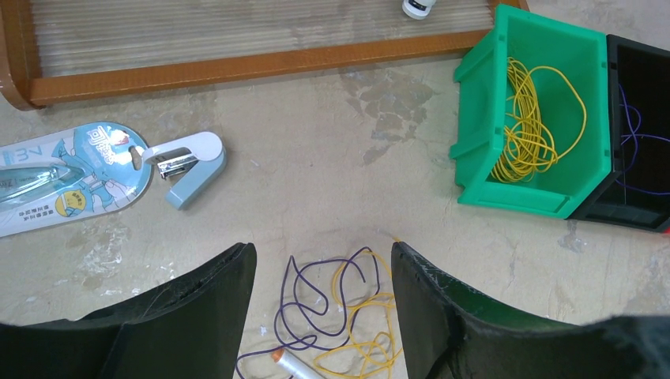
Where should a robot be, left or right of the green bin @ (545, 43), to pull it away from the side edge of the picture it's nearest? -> Left.
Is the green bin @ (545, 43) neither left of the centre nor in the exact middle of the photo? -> Yes.
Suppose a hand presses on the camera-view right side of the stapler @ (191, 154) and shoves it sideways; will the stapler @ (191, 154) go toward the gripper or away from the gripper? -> Away from the gripper.
